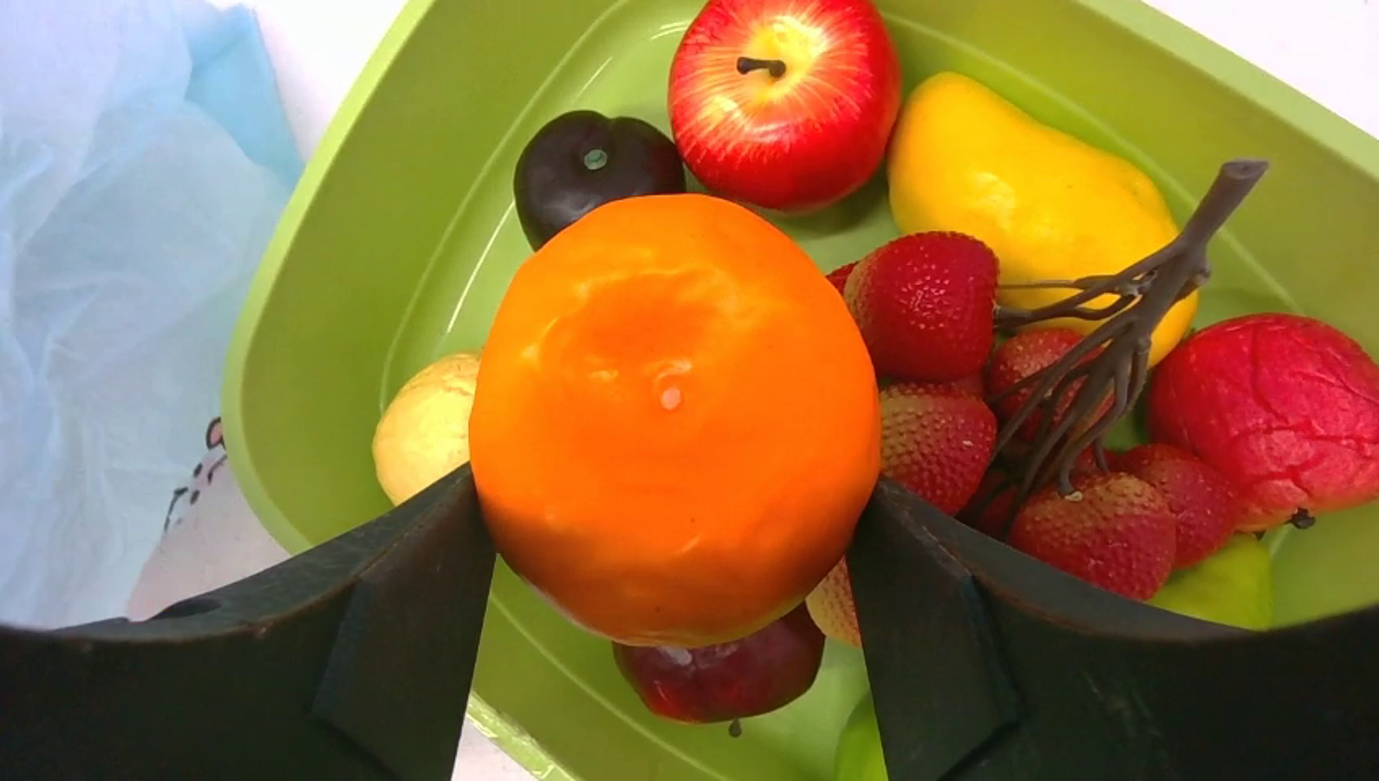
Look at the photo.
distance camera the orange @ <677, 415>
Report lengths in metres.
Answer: 0.11 metres.
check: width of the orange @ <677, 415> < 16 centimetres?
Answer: Yes.
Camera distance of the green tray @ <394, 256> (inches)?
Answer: 11 inches.
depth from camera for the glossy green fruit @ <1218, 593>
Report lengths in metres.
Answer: 0.21 metres.
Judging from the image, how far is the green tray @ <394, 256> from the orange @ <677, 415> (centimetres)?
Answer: 21 centimetres.
